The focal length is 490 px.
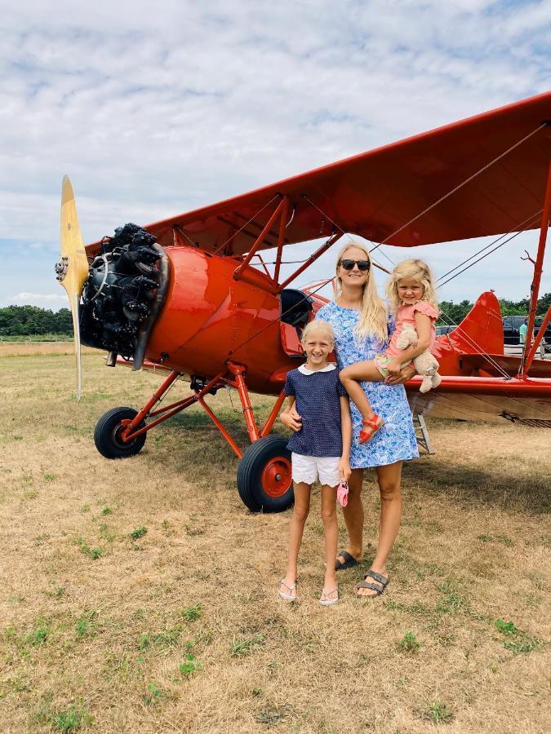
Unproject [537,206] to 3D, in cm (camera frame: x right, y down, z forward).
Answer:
(258, -158, 486)

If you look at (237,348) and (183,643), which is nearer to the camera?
(183,643)

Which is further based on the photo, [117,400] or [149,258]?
[117,400]

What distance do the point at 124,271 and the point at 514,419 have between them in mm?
3694

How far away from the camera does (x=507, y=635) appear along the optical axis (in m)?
2.37

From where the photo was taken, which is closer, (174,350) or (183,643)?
(183,643)

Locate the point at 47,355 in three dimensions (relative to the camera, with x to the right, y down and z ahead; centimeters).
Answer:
(-1265, -66, 2747)

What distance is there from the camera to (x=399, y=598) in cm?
271

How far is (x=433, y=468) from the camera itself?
573 centimetres

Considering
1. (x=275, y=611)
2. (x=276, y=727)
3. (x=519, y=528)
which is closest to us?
(x=276, y=727)

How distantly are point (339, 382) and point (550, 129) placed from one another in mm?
2579

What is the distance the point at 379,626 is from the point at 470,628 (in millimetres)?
449

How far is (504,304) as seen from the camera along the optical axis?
50.6 m

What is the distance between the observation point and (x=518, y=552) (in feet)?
11.0

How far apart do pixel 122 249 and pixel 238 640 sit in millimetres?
3226

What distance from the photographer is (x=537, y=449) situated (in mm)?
6441

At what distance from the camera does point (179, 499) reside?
440cm

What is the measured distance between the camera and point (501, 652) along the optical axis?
88.1 inches

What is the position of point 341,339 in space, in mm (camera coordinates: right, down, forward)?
(376, -155, 2809)

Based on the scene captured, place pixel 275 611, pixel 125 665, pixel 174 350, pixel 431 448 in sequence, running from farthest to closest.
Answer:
pixel 431 448
pixel 174 350
pixel 275 611
pixel 125 665

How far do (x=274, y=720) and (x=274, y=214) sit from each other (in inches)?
162

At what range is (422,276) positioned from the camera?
2691 mm

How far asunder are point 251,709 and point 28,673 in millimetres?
975
